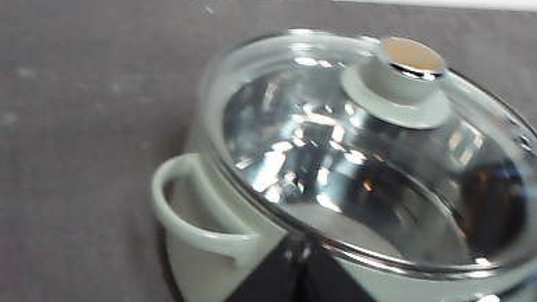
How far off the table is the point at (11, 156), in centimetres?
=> 0.0 centimeters
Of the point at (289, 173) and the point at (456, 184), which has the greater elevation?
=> the point at (456, 184)
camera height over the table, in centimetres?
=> 35.5 centimeters
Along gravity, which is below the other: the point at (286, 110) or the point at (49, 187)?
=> the point at (49, 187)
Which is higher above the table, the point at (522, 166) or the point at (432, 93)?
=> the point at (432, 93)
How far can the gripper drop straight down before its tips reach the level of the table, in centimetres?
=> 25.9 centimeters
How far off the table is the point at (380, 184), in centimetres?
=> 4.4 centimeters
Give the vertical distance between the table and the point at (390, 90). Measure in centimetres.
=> 17.9 centimeters
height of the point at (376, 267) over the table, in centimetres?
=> 13.5 centimeters
